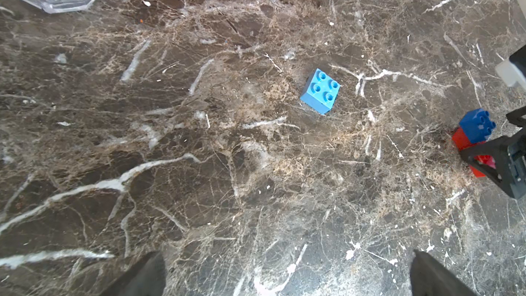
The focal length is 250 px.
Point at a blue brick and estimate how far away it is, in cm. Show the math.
Position in the image: (321, 90)
Endpoints: (310, 106), (331, 78)
Size in pixels = √((331 − 310)² + (106 − 78)²) = 35 px
Actual size ≈ 3.6 cm
Distance = focal length × actual size ÷ size in pixels = 250 × 3.6 ÷ 35 = 25.7 cm
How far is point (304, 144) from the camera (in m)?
0.258
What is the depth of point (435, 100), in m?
0.359
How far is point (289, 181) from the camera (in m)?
0.242
